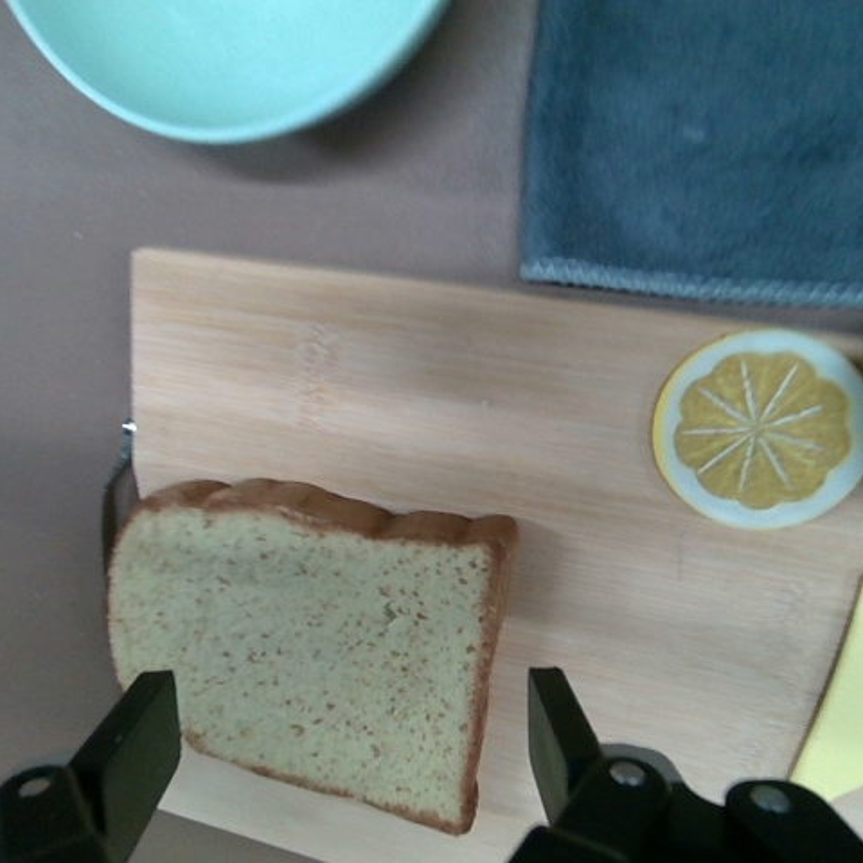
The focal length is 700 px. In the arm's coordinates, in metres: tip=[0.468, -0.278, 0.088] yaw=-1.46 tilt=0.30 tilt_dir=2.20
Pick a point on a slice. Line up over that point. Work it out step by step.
Slice: pixel (326, 624)
Spot straight below the gripper: (415, 570)
Gap right in the image ≈ -0.032 m
Gap up in the image ≈ -0.024 m
Image right, in the arm's axes = (cos(yaw), sin(yaw)) = (cos(-1.46), sin(-1.46)) = (0.111, -0.994)
Image up, in the arm's axes = (-sin(yaw), cos(yaw)) = (0.994, 0.111)
Move = gap right * image right + gap up * image up = -0.032 * (0.111, -0.994) + (-0.024) * (0.994, 0.111) = (-0.027, 0.029) m
New position = tip + move = (0.468, -0.278) + (-0.027, 0.029) = (0.441, -0.249) m
Length of the move = sqrt((-0.027)^2 + 0.029^2) = 0.040 m
Lined up already (within 0.02 m)? 0.040 >= 0.02, so no
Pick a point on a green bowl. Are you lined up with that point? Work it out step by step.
Green bowl: pixel (193, 71)
Spot straight below the gripper: (415, 570)
Gap right in the image ≈ -0.066 m
Gap up in the image ≈ 0.150 m
Image right, in the arm's axes = (cos(yaw), sin(yaw)) = (cos(-1.46), sin(-1.46)) = (0.111, -0.994)
Image up, in the arm's axes = (-sin(yaw), cos(yaw)) = (0.994, 0.111)
Move = gap right * image right + gap up * image up = -0.066 * (0.111, -0.994) + 0.150 * (0.994, 0.111) = (0.142, 0.082) m
New position = tip + move = (0.468, -0.278) + (0.142, 0.082) = (0.610, -0.196) m
Length of the move = sqrt(0.142^2 + 0.082^2) = 0.164 m
Lined up (within 0.02 m)? 0.164 >= 0.02, so no
